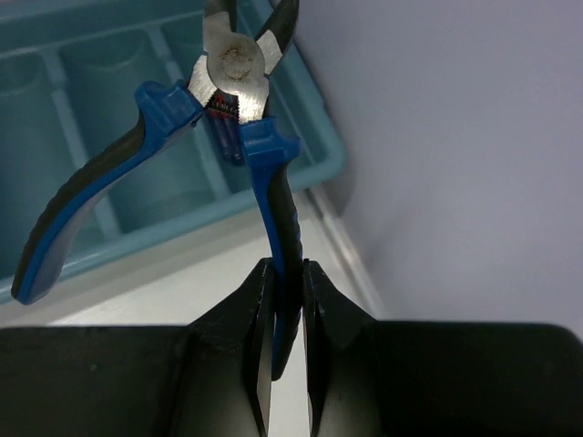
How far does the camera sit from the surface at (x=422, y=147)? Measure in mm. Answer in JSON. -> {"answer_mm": 299}
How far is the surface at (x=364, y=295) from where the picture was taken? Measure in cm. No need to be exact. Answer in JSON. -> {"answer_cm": 46}
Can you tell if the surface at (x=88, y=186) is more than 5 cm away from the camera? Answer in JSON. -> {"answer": true}
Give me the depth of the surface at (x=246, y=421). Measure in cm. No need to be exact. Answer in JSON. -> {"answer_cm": 7}
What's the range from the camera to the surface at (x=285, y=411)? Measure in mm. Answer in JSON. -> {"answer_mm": 390}
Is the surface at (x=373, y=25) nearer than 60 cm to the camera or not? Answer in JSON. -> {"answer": true}
